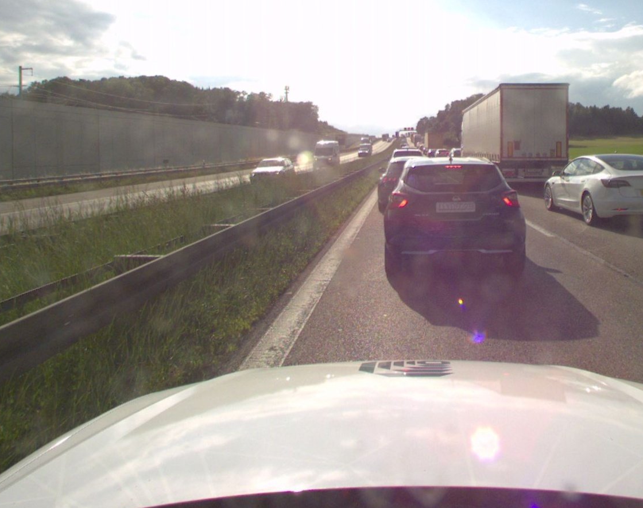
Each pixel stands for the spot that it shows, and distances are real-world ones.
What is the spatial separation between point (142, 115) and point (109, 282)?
178 ft

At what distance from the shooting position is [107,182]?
3719 cm

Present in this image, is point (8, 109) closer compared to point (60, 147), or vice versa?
point (8, 109)

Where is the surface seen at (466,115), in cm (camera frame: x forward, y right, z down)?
(3102, 857, -787)

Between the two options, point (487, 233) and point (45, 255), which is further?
point (487, 233)

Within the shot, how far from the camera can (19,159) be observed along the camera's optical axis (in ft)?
126

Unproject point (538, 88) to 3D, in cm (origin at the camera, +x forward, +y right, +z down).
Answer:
(1918, 814, -595)

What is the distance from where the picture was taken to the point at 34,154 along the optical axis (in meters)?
39.8

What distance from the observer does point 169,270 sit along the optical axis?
195 inches

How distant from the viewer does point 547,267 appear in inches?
278

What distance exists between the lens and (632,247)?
26.9 feet

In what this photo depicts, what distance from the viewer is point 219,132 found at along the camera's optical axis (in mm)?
75570

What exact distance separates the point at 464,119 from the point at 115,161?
103ft

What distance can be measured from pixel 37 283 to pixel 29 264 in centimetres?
19

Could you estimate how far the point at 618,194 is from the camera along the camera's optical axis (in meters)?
9.88

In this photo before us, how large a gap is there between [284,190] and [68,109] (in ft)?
124

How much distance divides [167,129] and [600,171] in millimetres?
54918

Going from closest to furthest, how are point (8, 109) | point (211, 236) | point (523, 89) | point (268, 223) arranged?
point (211, 236) < point (268, 223) < point (523, 89) < point (8, 109)

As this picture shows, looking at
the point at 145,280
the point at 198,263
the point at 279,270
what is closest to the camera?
the point at 145,280

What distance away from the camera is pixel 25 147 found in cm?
3877

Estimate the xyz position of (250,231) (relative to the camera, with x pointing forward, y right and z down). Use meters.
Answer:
(7.40, -0.86, -0.31)

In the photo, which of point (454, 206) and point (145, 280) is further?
point (454, 206)

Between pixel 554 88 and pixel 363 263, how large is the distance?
15243 millimetres
